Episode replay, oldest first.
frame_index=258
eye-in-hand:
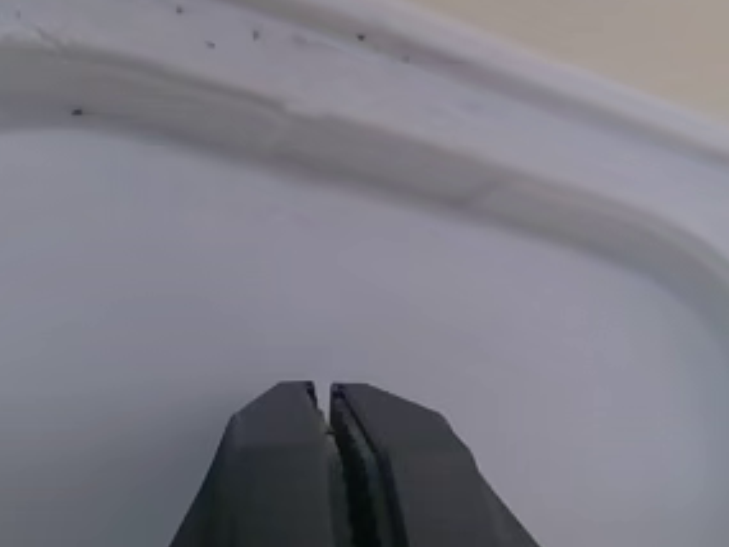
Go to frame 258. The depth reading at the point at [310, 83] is 11.2cm.
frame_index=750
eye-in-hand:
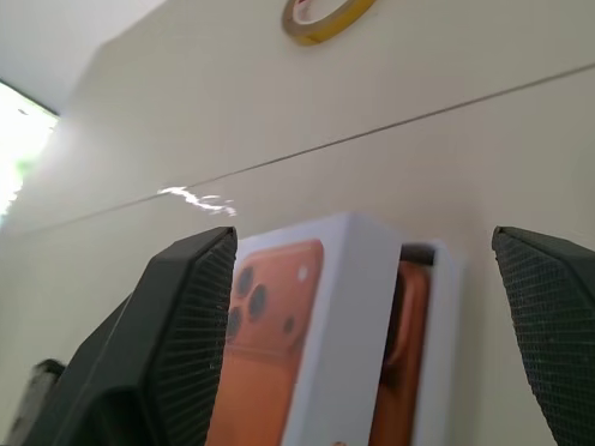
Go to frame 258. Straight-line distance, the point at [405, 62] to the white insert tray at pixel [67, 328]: 5.2cm.
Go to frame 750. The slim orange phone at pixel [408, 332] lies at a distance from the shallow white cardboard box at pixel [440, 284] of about 2.2cm.
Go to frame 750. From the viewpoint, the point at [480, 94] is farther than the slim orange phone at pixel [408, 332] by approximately 5.3cm.
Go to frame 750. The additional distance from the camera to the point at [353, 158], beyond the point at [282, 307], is 8.5cm.
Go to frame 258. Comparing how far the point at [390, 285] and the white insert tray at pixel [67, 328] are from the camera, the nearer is the white insert tray at pixel [67, 328].
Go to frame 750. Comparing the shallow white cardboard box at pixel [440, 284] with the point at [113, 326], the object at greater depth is the shallow white cardboard box at pixel [440, 284].
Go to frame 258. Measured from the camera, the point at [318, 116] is 11.2cm away.
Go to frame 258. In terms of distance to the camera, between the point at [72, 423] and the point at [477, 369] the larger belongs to the point at [477, 369].
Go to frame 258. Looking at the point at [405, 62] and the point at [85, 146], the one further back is the point at [405, 62].
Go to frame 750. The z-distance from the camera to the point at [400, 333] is 17.1cm.
